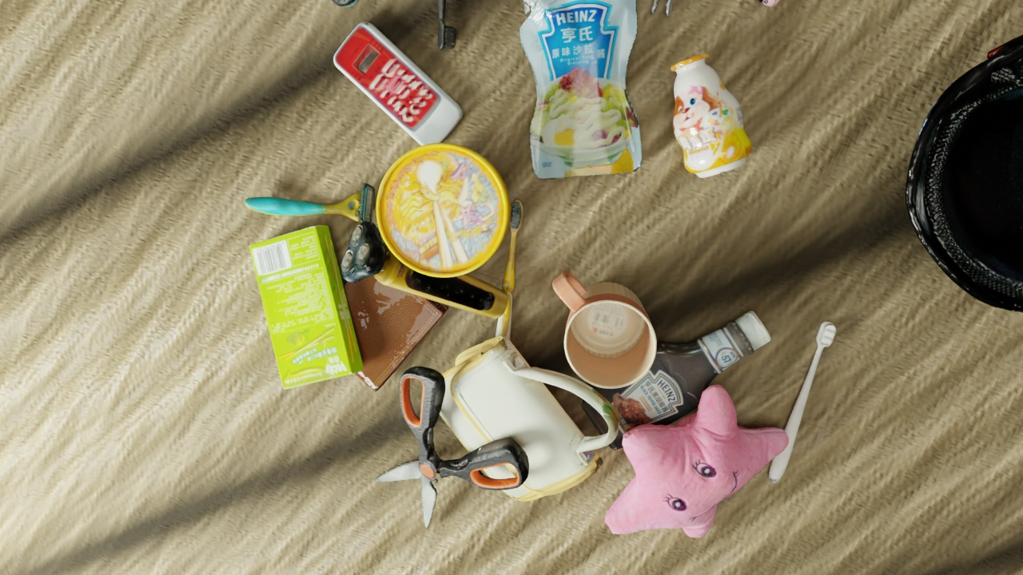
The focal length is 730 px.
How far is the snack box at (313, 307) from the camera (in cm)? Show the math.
Edges: (288, 233), (325, 380)
Physical size across the view ≈ 15.7 cm
Size in pixels = √((325 − 288)² + (380 − 233)²) = 152 px
Distance from the camera = focal length × physical size ÷ size in pixels = 730 × 15.7 ÷ 152 = 75.4 cm
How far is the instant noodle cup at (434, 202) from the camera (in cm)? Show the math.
Edges: (441, 142), (441, 277)
Physical size across the view ≈ 12.8 cm
Size in pixels = 277 − 142 = 135 px
Distance from the camera = focal length × physical size ÷ size in pixels = 730 × 12.8 ÷ 135 = 69.2 cm
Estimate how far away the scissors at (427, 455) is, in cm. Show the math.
Edges: (403, 373), (524, 481)
Physical size across the view ≈ 16.5 cm
Size in pixels = √((524 − 403)² + (481 − 373)²) = 162 px
Distance from the camera = focal length × physical size ÷ size in pixels = 730 × 16.5 ÷ 162 = 74.4 cm
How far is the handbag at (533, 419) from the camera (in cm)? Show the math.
Edges: (464, 351), (581, 483)
Physical size across the view ≈ 17.2 cm
Size in pixels = √((581 − 464)² + (483 − 351)²) = 176 px
Distance from the camera = focal length × physical size ÷ size in pixels = 730 × 17.2 ÷ 176 = 71.3 cm
